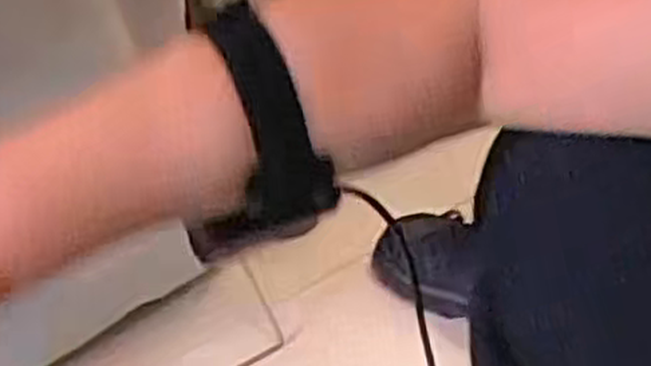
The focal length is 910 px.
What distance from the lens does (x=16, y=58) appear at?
0.708 m

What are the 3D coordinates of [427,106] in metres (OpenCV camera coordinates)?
(0.043, -0.032, 0.381)

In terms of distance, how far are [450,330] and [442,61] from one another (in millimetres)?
585

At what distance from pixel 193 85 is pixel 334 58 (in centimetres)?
5.4

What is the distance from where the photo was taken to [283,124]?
0.371m

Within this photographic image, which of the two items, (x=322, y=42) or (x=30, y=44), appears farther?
(x=30, y=44)

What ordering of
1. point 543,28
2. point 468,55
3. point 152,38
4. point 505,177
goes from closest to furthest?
point 543,28 < point 468,55 < point 505,177 < point 152,38

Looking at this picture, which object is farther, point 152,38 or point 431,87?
point 152,38

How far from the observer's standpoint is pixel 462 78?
0.374 meters

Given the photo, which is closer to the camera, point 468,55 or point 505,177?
point 468,55

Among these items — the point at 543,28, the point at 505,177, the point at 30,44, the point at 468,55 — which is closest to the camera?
the point at 543,28

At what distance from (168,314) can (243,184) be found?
568 mm

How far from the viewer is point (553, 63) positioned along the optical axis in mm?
329

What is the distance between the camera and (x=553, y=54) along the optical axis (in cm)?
32.8

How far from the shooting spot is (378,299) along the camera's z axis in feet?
3.051

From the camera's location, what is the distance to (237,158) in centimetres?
35.9

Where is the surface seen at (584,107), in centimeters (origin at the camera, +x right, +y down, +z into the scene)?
(9.7, -2.8, 33.5)

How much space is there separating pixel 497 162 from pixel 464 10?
0.097 metres

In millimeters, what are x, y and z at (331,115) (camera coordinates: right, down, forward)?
(3, -27, 375)

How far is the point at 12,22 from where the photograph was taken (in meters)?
0.696

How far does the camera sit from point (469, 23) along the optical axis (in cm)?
35.4

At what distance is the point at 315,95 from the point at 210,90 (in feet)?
0.141
